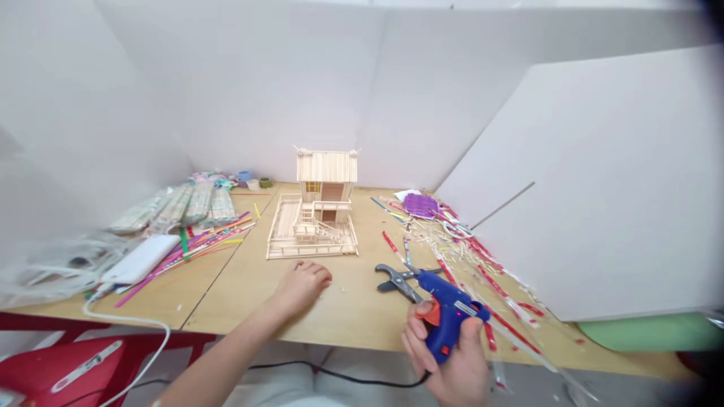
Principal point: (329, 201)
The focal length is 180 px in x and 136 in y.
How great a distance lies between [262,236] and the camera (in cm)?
51.2

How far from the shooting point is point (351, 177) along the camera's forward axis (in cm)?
44.7

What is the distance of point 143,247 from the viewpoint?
43.7 centimetres

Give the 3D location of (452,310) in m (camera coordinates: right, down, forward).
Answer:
(0.149, 0.175, 0.215)

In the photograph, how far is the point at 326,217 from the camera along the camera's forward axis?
0.60 metres

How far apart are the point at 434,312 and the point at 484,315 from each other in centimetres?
5.8

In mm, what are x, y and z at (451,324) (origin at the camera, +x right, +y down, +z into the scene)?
(145, 194, 213)

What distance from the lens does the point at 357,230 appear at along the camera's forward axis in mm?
558

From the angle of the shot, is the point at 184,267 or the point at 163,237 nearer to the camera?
the point at 184,267

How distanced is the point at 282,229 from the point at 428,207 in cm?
53.1

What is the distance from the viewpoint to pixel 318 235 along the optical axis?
0.46 m

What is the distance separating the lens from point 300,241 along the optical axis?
1.541ft

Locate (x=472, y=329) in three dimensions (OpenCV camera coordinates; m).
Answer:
(0.160, 0.189, 0.198)

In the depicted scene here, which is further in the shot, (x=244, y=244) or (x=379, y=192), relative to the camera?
(x=379, y=192)

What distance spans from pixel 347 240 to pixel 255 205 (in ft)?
1.17

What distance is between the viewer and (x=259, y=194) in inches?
27.65

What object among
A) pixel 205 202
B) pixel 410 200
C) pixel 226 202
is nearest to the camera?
pixel 205 202

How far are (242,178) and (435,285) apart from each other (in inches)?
28.94

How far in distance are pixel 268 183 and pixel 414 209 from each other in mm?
592

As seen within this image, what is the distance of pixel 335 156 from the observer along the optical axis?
1.450 feet

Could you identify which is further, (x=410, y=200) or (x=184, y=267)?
(x=410, y=200)

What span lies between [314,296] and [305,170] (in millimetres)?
365

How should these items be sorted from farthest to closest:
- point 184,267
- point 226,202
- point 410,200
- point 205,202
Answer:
point 410,200, point 226,202, point 205,202, point 184,267
